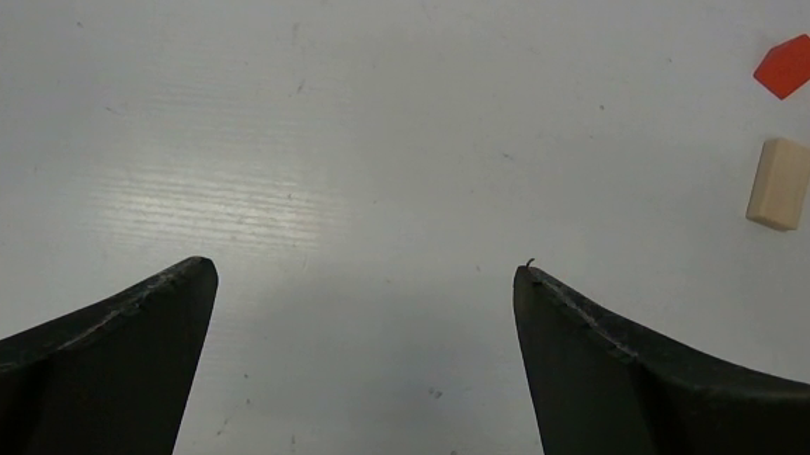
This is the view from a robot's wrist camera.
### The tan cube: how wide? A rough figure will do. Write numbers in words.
three centimetres

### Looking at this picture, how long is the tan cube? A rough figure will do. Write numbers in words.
six centimetres

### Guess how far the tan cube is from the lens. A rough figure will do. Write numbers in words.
thirty-eight centimetres

